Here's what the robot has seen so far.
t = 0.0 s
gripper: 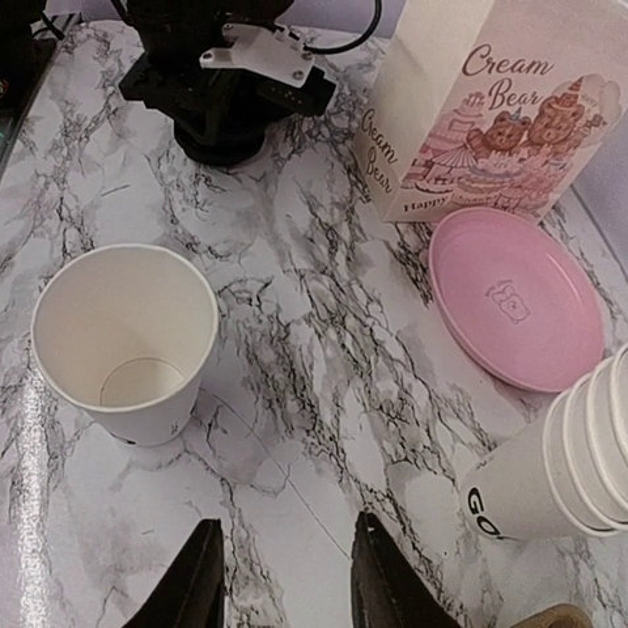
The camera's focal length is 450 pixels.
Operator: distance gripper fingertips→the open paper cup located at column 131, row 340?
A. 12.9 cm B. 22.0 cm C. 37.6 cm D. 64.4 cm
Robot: B. 22.0 cm
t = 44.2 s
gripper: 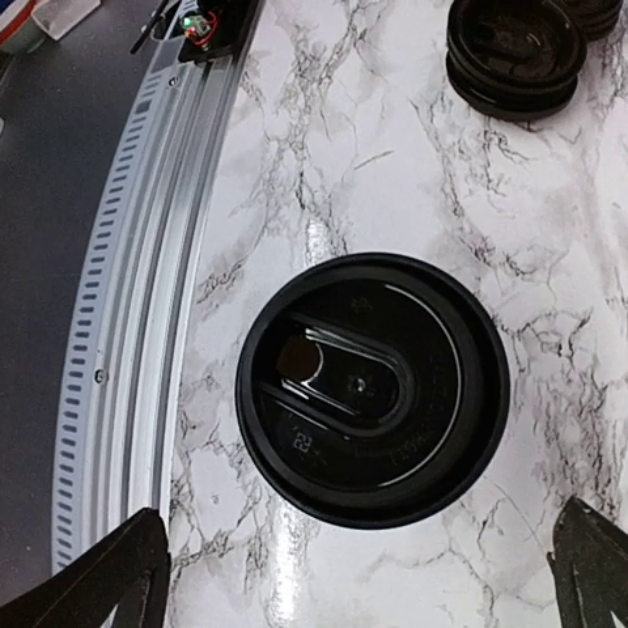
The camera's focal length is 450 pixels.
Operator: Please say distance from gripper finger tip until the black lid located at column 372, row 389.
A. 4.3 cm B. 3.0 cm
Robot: A. 4.3 cm
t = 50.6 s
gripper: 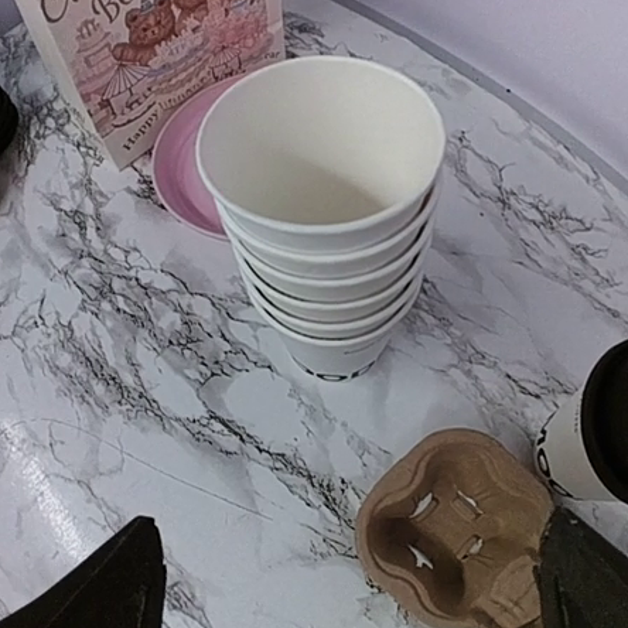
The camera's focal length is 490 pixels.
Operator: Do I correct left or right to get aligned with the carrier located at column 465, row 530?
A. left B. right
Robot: B. right
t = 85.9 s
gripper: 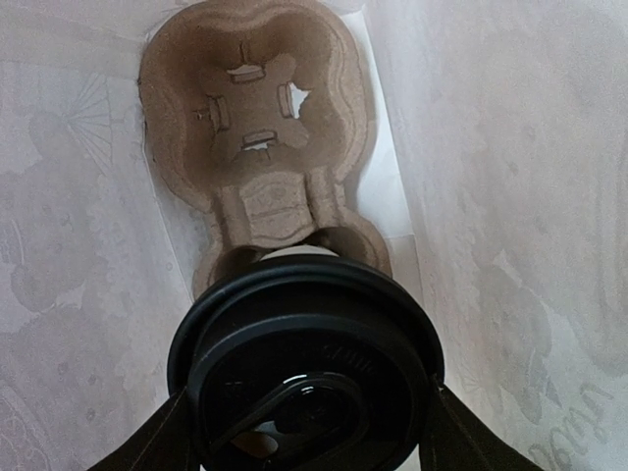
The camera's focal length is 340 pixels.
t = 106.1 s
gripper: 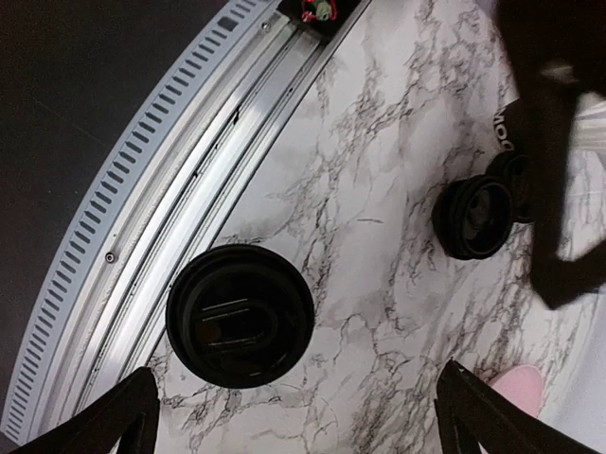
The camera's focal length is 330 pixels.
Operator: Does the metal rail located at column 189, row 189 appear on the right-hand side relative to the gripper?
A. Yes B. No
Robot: B. No
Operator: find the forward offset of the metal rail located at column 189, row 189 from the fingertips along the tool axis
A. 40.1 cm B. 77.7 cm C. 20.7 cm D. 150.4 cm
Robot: C. 20.7 cm
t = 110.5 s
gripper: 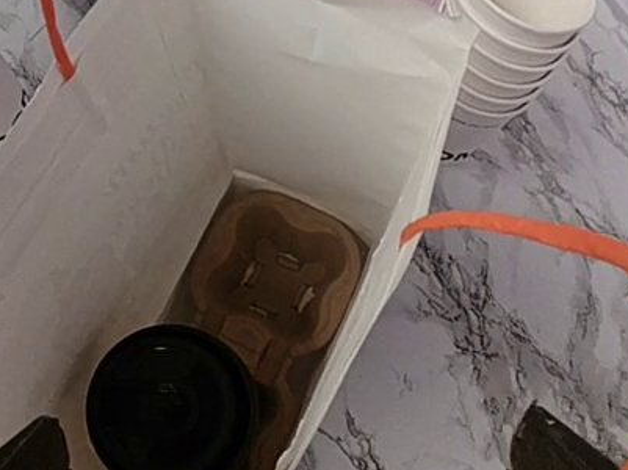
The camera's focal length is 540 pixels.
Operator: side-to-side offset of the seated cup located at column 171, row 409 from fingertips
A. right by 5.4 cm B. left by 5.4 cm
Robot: B. left by 5.4 cm
